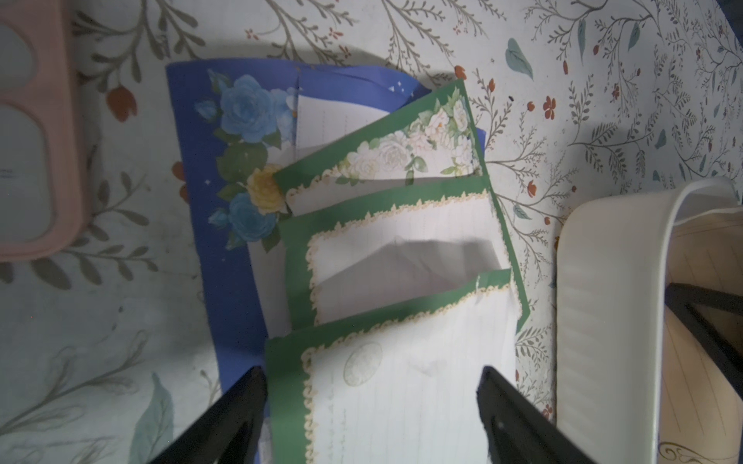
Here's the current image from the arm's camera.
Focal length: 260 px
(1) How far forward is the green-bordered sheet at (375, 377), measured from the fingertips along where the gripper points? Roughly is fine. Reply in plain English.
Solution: The remaining forward travel before the fingers are even with the green-bordered sheet at (375, 377) is 13 mm.
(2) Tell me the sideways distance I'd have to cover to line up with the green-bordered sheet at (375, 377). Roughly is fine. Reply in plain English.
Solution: I need to move sideways to line up with the green-bordered sheet at (375, 377), and the move is 2 mm to the right.
